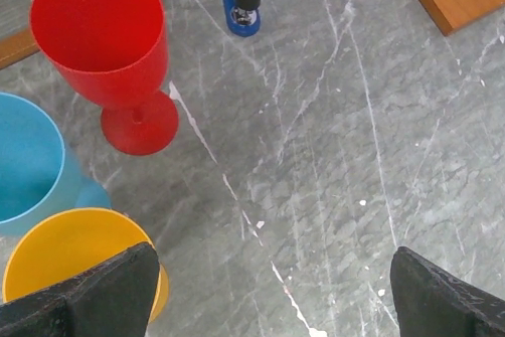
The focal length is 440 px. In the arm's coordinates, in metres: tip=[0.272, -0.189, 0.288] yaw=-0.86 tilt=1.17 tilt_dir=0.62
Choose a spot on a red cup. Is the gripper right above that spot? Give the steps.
Red cup: at (98, 8)
Going straight down, the gripper lands at: (225, 295)
Gap right in the picture ≈ -0.111 m
Gap up in the picture ≈ 0.196 m
Picture right, in the arm's axes = (cos(yaw), sin(yaw)) = (cos(-0.86), sin(-0.86)) = (0.652, -0.758)
Picture up, in the arm's axes = (-sin(yaw), cos(yaw)) = (0.758, 0.652)
Move = gap right × picture right + gap up × picture up = -0.111 × (0.652, -0.758) + 0.196 × (0.758, 0.652) = (0.076, 0.212) m
Target = tip + move = (0.272, -0.189) + (0.076, 0.212) = (0.348, 0.023) m
Length of the move = √(0.076² + 0.212²) = 0.225 m
Lined up (within 0.02 m)? 0.225 ≥ 0.02, so no
